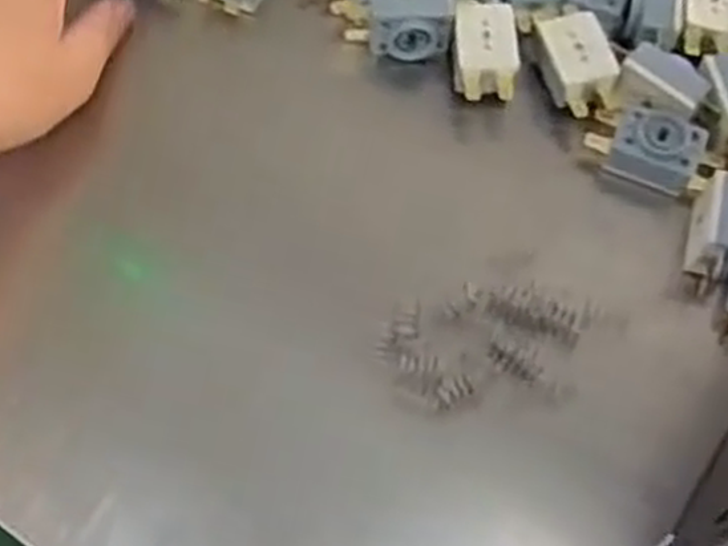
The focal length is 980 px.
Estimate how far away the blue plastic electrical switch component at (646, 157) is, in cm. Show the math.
Edges: (603, 140), (696, 178)
Physical size ≈ 4.4 cm
Apparent size = √((696 − 603)² + (178 − 140)²) = 100 px
Depth = focal length × physical size / apparent size = 980 × 4.4 / 100 = 43.1 cm
